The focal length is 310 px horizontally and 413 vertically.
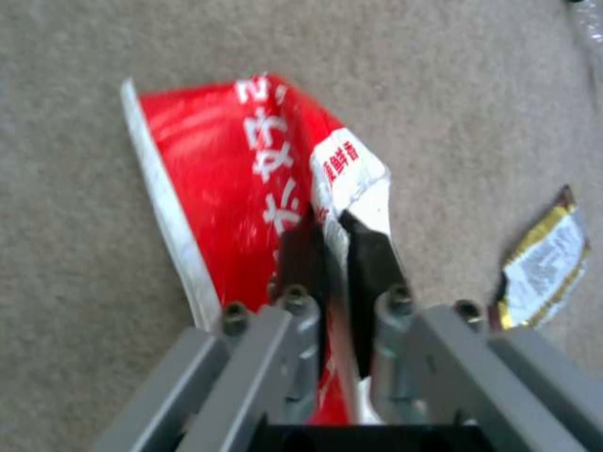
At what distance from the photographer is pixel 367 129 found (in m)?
0.177

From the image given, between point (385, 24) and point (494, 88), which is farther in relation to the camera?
point (494, 88)

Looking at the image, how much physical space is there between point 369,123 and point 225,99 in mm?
87

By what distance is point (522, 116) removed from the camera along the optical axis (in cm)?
29.0

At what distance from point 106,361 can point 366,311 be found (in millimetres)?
88

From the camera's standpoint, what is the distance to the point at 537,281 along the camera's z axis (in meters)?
0.257

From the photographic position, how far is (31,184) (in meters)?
0.096

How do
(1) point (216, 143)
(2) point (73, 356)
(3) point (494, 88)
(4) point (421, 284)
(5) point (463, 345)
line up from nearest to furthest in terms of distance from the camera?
(5) point (463, 345) → (2) point (73, 356) → (1) point (216, 143) → (4) point (421, 284) → (3) point (494, 88)

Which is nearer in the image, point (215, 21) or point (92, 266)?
point (92, 266)

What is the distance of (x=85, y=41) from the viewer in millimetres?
107

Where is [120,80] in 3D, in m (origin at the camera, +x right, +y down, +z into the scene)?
(-0.067, -0.040, 0.112)

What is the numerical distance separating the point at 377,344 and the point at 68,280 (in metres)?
0.100

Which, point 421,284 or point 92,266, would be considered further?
point 421,284

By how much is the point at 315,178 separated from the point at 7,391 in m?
0.111

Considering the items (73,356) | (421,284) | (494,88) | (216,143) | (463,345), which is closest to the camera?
(463,345)

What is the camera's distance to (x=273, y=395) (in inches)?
2.79

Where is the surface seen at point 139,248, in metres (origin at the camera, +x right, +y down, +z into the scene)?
(-0.059, 0.006, 0.111)

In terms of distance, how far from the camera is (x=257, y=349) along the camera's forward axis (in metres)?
0.071

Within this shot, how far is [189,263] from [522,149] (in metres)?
0.307

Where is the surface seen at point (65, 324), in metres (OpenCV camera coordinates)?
(-0.077, 0.024, 0.098)

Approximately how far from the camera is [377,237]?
113 millimetres

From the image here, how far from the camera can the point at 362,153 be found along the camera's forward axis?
0.135 metres

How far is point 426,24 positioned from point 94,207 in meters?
0.222
